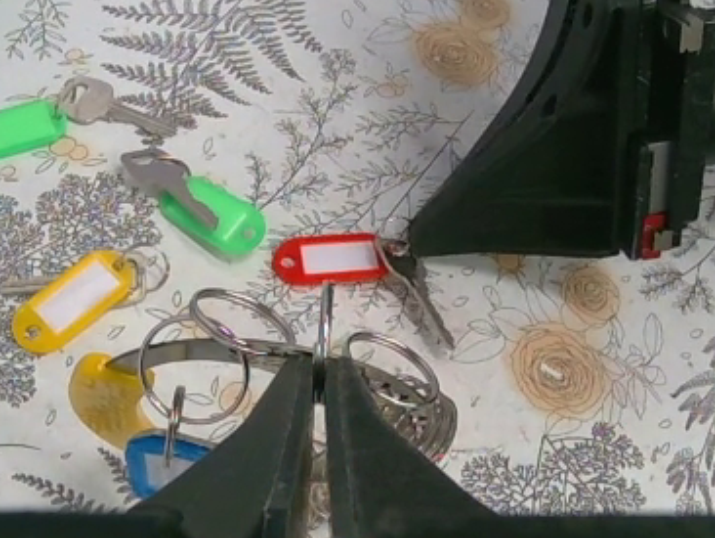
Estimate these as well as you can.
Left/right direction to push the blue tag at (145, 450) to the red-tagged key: right.
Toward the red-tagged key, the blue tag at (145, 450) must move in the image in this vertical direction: up.
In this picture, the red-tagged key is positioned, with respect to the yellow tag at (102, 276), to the right.
